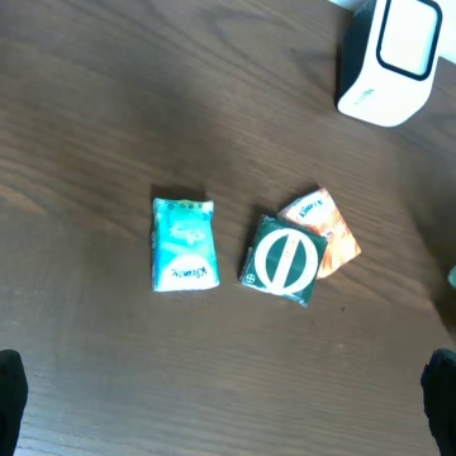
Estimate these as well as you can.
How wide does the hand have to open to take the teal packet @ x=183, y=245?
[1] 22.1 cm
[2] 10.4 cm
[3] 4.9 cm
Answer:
[3] 4.9 cm
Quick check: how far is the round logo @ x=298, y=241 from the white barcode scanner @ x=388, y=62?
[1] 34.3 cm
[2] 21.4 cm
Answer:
[2] 21.4 cm
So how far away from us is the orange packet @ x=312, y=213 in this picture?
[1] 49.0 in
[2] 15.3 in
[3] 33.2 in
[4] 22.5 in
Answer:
[2] 15.3 in
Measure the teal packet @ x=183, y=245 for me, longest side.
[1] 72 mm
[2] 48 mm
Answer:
[1] 72 mm
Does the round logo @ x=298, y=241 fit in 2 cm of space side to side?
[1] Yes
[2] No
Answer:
[2] No
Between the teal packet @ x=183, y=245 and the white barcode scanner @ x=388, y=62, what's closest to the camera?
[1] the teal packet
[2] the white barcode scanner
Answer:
[1] the teal packet
